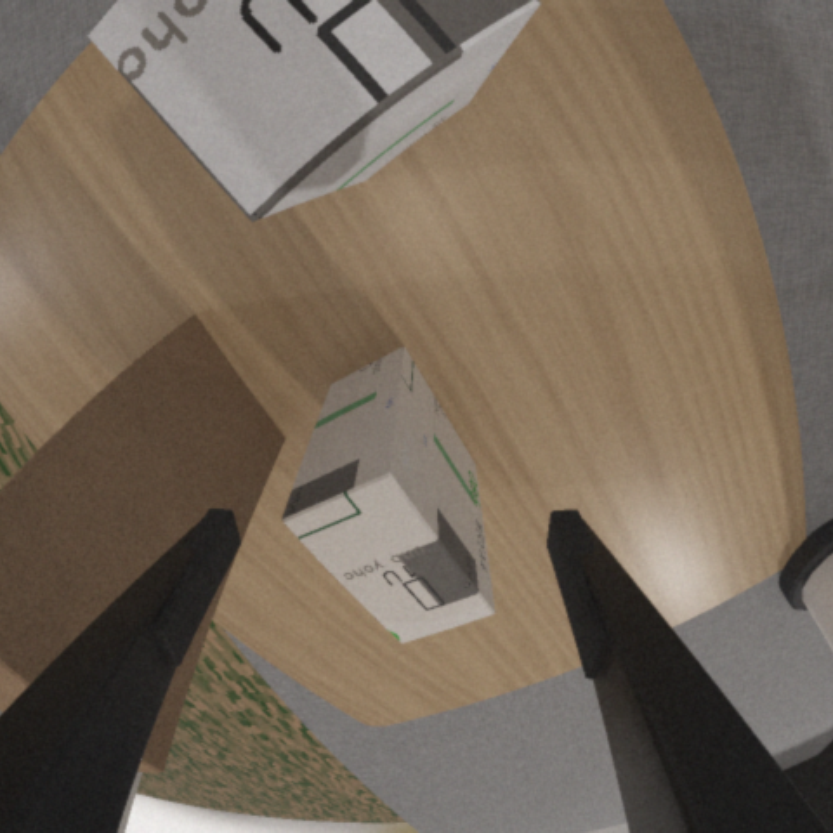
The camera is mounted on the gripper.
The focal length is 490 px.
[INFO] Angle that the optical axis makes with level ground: 60 deg
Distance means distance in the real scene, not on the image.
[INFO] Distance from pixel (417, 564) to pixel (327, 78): 13 cm
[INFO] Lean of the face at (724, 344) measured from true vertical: 90 deg
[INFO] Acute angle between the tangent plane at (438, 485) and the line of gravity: 0 deg
